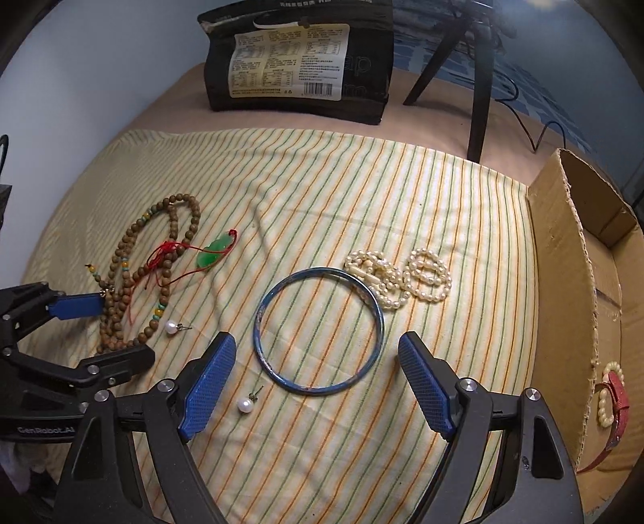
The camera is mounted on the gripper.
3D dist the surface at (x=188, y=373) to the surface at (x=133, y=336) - 10.0 centimetres
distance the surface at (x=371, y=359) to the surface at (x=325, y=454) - 5.7 centimetres
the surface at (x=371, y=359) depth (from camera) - 12.0 centimetres
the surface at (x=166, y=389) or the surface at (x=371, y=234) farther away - the surface at (x=371, y=234)
